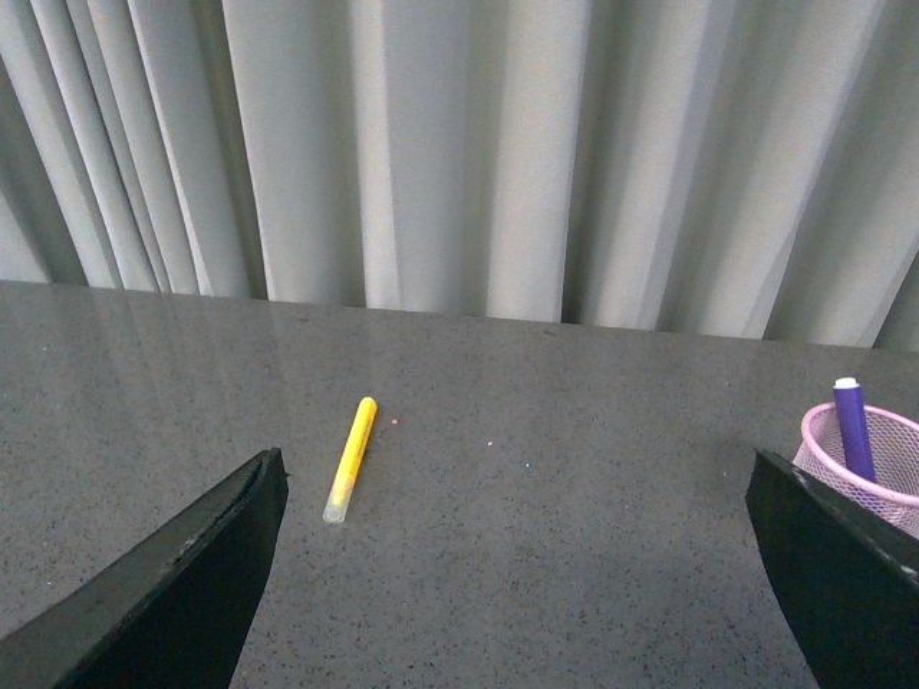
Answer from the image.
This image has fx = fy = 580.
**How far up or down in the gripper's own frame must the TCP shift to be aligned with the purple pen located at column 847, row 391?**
139 mm down

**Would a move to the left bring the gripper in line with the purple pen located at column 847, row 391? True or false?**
false

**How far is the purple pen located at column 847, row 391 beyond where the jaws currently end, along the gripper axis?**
around 233 mm

